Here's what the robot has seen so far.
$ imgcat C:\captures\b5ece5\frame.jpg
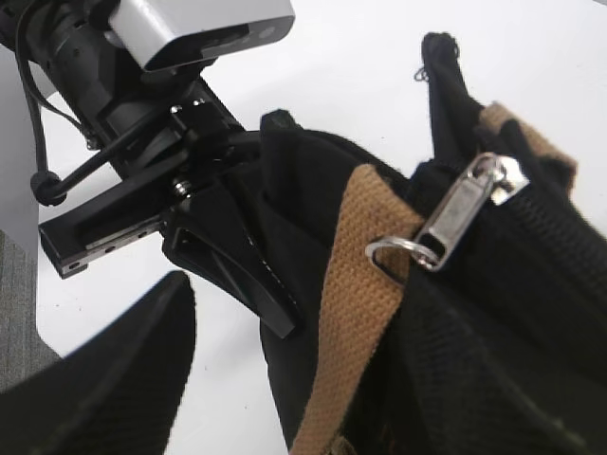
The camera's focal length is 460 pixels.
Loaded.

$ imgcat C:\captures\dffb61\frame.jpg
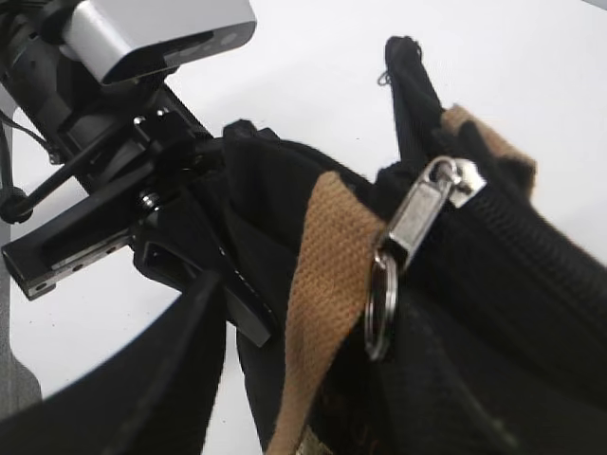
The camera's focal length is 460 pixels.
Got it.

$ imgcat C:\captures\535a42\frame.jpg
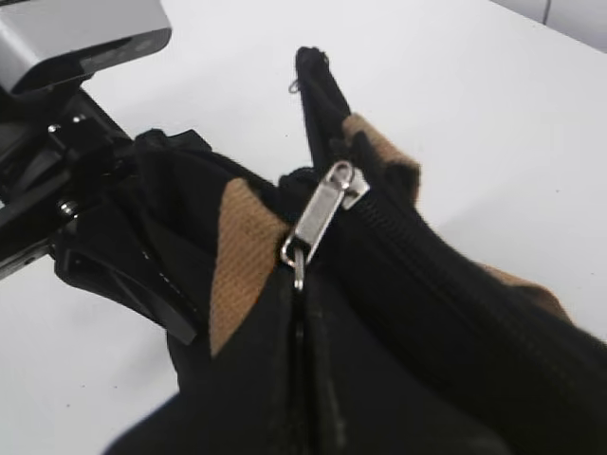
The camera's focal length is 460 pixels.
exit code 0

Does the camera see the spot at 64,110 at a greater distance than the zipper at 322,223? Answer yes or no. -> Yes
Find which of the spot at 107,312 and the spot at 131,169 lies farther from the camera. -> The spot at 107,312
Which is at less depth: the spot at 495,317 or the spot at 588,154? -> The spot at 495,317
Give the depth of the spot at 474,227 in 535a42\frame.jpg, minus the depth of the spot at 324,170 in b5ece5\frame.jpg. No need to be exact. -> 158mm
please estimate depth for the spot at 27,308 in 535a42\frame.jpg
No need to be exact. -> 370mm
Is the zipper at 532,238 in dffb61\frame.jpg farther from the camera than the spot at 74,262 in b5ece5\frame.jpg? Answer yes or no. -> No
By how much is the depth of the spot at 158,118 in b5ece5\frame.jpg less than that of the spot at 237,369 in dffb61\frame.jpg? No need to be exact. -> 87mm
